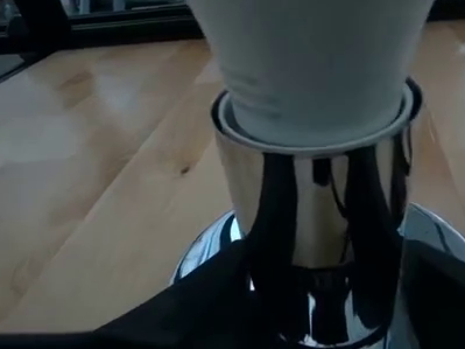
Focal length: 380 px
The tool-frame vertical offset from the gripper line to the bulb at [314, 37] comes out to six centimetres up.
